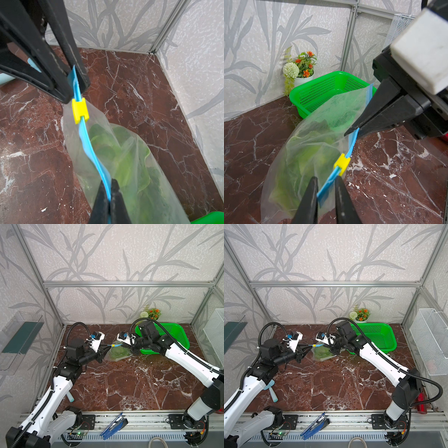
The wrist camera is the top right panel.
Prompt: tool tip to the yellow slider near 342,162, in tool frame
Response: 0.012 m to the right, then 0.006 m up, then 0.013 m forward

